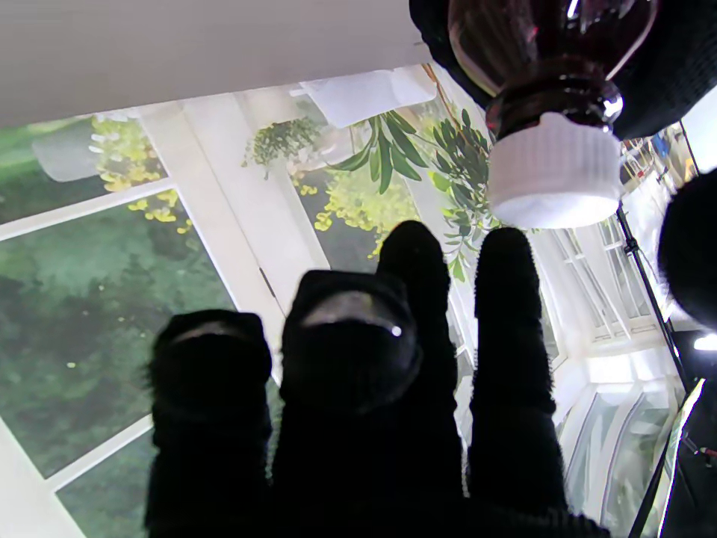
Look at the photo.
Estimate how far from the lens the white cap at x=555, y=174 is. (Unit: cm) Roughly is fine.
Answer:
8cm
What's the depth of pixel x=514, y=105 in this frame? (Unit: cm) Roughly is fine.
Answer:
9cm
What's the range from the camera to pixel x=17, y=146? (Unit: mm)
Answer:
373mm
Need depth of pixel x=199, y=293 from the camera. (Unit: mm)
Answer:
456mm
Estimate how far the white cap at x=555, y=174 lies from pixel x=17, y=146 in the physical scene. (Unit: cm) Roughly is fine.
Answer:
46cm
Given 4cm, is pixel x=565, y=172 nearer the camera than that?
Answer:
no
